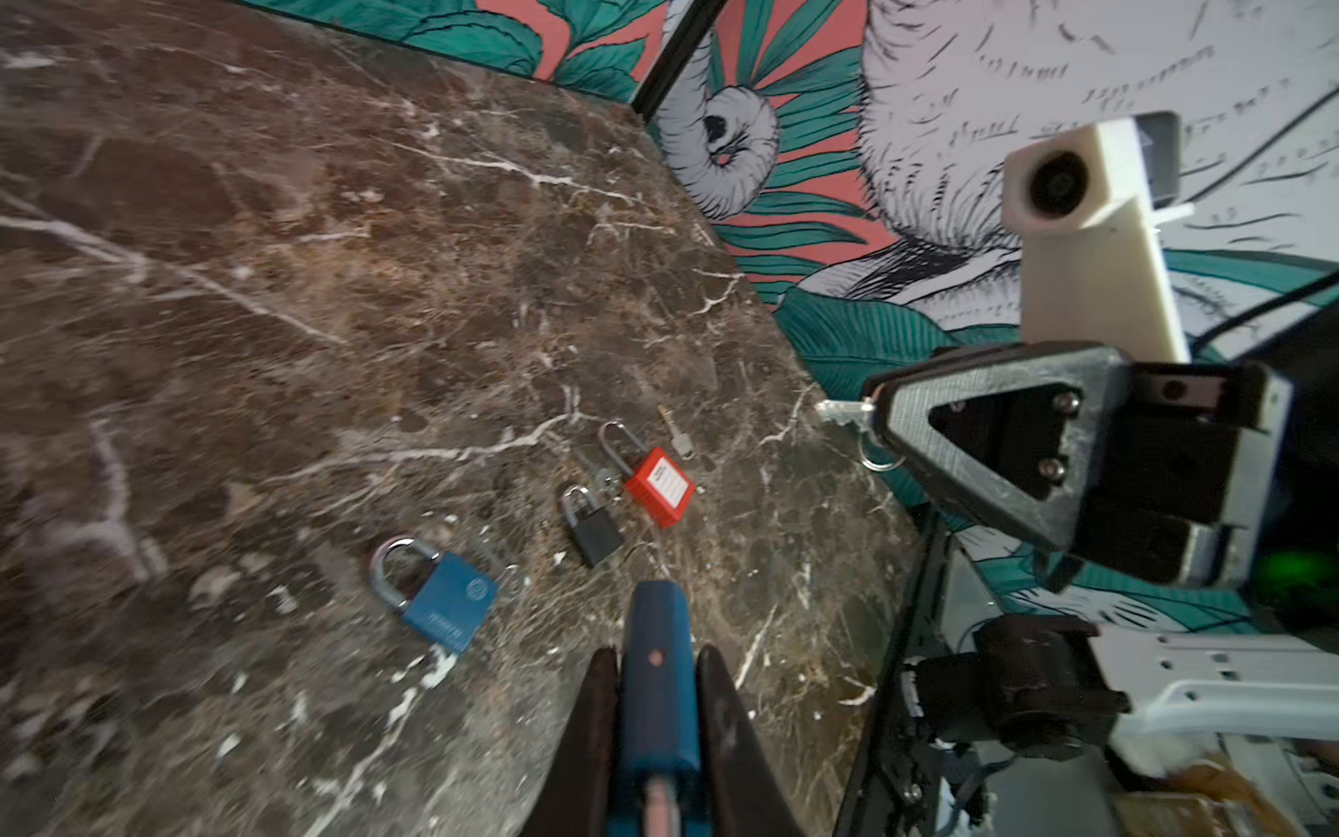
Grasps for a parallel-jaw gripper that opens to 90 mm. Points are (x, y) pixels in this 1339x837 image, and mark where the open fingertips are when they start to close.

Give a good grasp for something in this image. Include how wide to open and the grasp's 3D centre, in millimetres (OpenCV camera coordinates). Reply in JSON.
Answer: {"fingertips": [[386, 647], [458, 541]], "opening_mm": 58, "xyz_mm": [-119, 90, 243]}

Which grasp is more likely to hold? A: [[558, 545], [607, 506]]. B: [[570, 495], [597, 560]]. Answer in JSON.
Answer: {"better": "A", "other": "too_narrow"}

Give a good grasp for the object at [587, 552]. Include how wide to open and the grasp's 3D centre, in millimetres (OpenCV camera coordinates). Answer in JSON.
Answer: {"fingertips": [[555, 547], [610, 505]], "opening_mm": 54, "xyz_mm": [-48, 77, 319]}

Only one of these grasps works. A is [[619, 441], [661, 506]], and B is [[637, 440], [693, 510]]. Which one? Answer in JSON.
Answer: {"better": "B", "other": "finger_hits_object"}

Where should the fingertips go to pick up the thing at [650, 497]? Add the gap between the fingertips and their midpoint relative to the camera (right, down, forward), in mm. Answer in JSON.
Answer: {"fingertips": [[646, 535], [652, 443]], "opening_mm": 77, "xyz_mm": [-5, 60, 367]}

